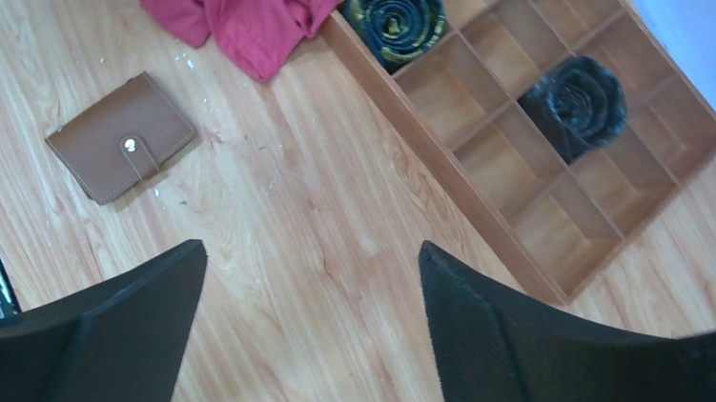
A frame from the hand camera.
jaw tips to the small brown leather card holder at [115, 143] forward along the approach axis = 18.1 centimeters
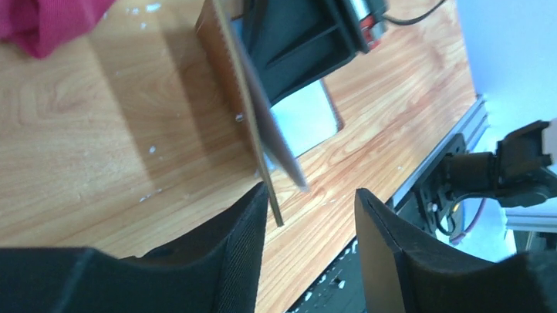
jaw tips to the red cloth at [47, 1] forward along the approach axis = 2.9 centimeters
